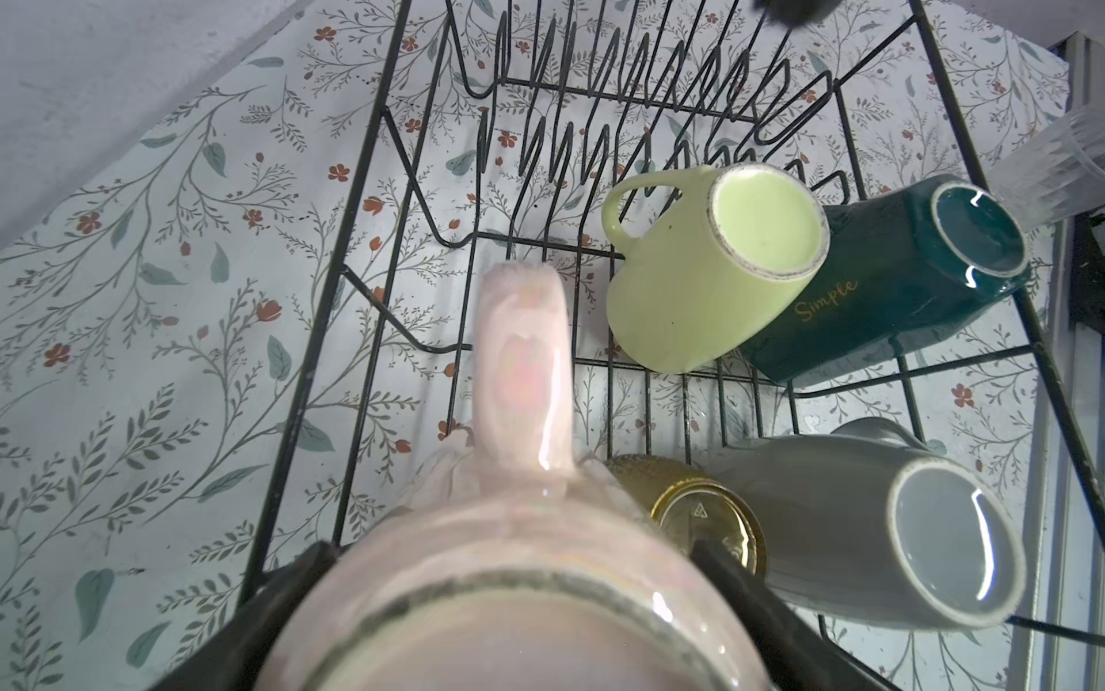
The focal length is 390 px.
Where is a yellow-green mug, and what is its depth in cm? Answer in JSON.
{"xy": [731, 253], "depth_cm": 16.4}
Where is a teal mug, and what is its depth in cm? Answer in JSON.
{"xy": [926, 257], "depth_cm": 16.7}
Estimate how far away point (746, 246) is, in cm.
16.7
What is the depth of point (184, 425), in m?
0.24
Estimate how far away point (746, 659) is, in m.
0.06
